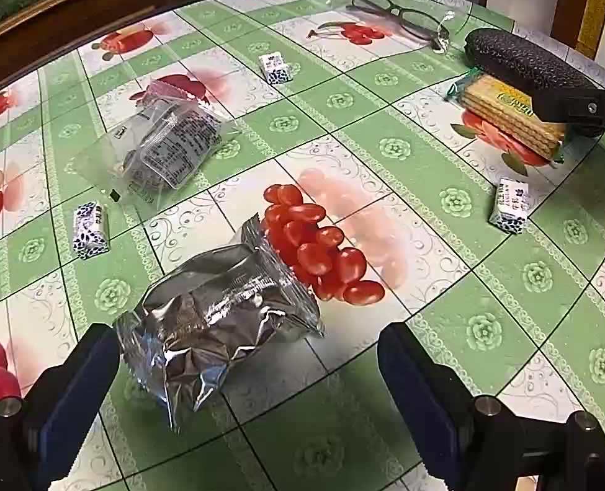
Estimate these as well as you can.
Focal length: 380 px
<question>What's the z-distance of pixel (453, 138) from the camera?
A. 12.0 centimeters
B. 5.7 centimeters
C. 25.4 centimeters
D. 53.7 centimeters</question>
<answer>C</answer>
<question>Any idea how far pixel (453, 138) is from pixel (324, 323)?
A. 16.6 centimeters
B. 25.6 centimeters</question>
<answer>A</answer>
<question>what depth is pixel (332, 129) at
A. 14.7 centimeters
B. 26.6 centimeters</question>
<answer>B</answer>
